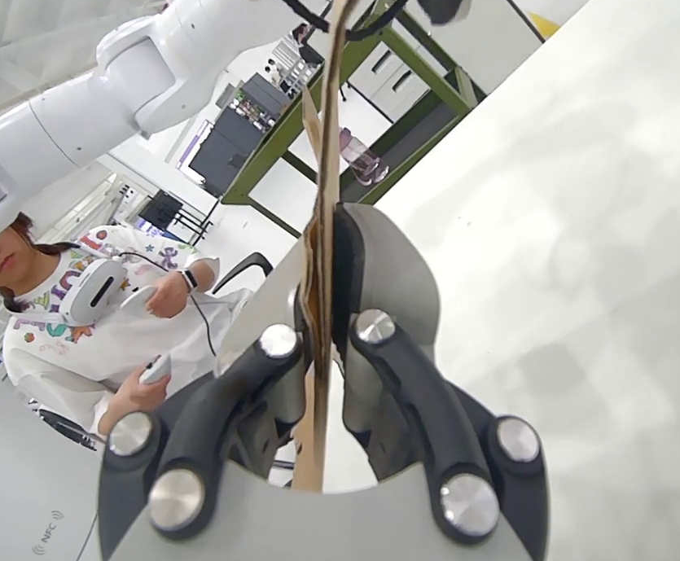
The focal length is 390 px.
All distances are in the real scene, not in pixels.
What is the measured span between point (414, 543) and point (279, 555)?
0.02 metres

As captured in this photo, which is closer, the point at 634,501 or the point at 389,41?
the point at 634,501

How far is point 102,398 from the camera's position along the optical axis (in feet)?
2.83

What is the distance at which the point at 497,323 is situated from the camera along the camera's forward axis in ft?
1.08

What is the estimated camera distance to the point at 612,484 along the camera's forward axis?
211 mm

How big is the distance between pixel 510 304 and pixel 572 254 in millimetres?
63

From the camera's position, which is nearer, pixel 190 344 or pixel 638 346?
pixel 638 346

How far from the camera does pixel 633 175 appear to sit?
0.894 feet

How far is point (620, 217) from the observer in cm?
26.9

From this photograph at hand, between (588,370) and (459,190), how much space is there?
0.27 m

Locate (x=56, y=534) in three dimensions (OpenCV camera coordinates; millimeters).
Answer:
(-271, 244, 381)

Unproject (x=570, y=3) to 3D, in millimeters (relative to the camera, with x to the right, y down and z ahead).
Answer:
(946, -1126, 1379)

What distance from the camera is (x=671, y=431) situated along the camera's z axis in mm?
198

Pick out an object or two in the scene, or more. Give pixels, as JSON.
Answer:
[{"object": "thin strip", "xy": [327, 104]}]

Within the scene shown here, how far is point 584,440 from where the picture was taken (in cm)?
23.4

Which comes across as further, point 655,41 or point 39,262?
point 39,262

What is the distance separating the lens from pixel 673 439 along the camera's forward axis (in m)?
0.20

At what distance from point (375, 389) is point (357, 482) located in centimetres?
34.0
